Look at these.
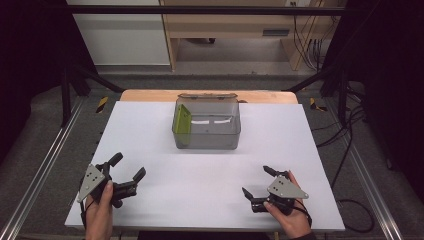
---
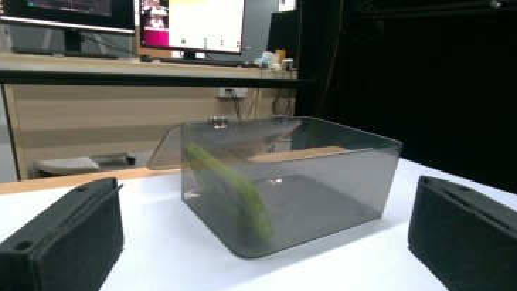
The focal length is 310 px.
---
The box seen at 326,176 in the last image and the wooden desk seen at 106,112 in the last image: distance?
1283 mm.
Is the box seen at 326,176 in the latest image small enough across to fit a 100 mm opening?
No.
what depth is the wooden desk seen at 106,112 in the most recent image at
1377 mm.
